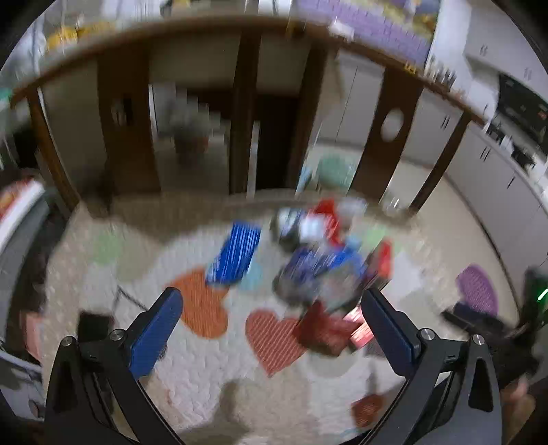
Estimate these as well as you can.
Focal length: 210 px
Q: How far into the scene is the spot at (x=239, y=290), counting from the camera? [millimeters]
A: 286 millimeters
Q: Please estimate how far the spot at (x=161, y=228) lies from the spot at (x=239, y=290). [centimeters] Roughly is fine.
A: 19 centimeters
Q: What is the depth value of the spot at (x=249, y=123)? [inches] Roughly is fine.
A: 10 inches
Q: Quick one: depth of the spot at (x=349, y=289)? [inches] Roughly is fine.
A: 11 inches
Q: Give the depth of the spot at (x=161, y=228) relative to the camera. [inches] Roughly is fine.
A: 14 inches
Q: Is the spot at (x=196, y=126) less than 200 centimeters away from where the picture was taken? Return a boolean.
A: True
